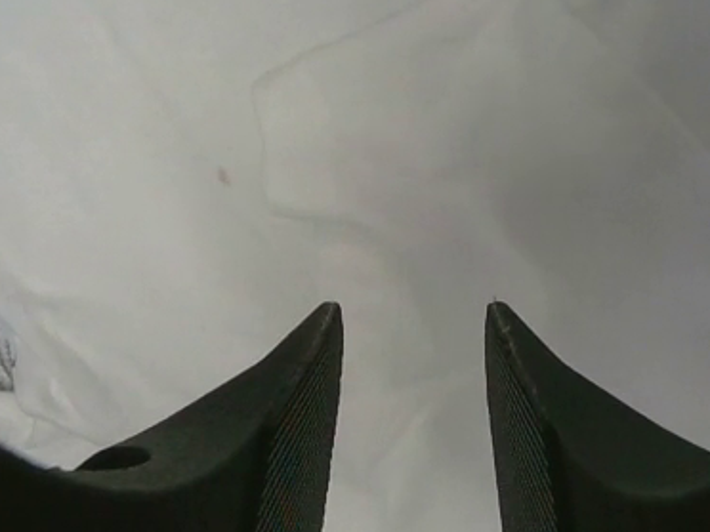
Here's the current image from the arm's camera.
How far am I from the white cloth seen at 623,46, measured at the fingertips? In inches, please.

Around 3.2in.

